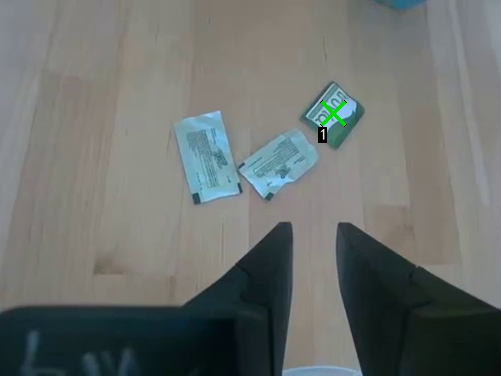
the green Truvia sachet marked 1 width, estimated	38 mm
